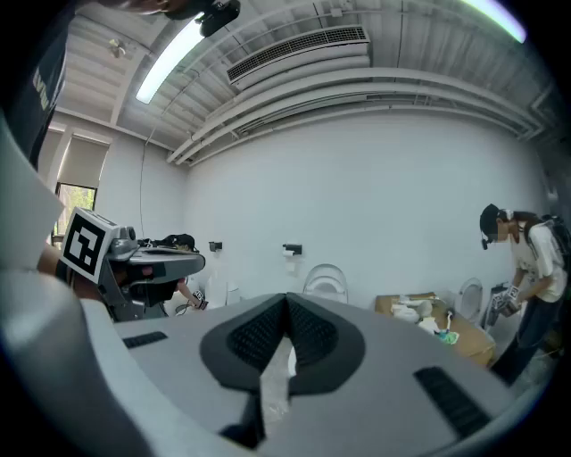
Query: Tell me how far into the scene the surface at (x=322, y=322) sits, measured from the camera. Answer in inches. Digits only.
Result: 2.6
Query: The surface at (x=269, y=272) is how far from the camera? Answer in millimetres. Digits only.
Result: 1408
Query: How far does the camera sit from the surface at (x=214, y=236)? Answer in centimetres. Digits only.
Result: 180.4
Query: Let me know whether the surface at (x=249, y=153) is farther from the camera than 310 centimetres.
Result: No.
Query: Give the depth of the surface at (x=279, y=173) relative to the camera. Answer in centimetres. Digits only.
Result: 144.0
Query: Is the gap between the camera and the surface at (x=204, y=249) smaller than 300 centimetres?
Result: Yes.
